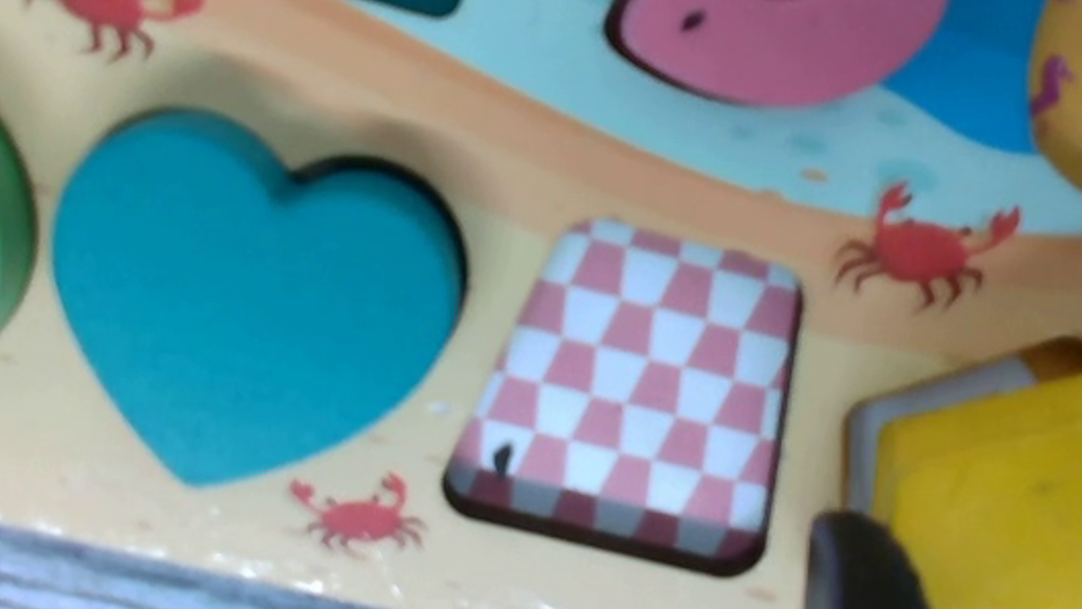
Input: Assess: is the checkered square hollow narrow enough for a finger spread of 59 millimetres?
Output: yes
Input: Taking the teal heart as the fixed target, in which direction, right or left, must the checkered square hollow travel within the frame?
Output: left
